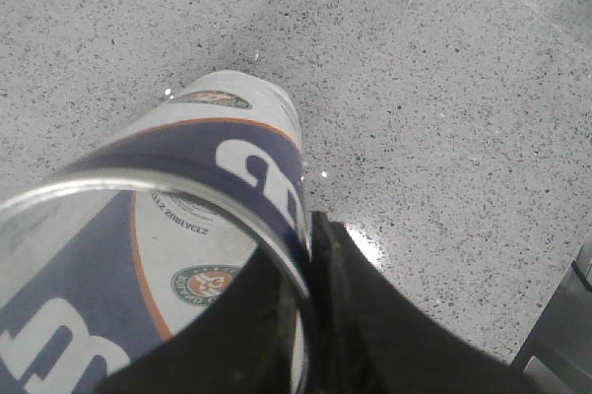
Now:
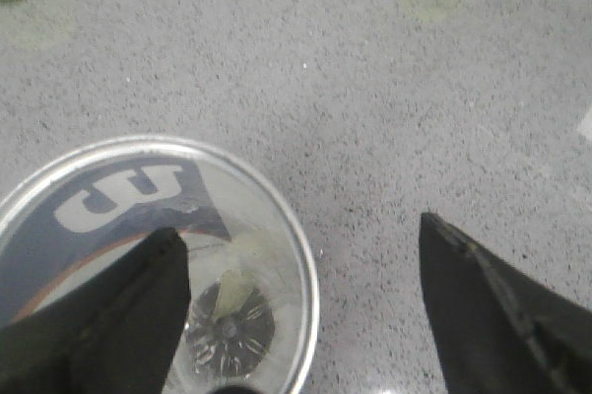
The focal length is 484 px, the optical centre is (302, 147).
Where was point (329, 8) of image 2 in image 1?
out of view
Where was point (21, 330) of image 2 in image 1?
on the gripper
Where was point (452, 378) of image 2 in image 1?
on the gripper
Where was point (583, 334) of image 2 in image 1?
on the gripper
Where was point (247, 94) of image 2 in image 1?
out of view
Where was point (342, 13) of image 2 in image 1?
out of view
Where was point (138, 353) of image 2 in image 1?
on the gripper
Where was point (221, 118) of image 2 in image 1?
out of view
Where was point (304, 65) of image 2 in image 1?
out of view
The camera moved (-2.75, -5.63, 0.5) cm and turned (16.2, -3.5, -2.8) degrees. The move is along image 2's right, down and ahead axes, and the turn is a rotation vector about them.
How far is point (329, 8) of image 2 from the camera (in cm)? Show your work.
Match in image 1: out of view, so can't triangulate
Estimated depth ~ 40.0 cm
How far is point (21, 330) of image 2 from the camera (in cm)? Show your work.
Match in image 1: it moves with the camera, so can't triangulate
Estimated depth ~ 7.1 cm
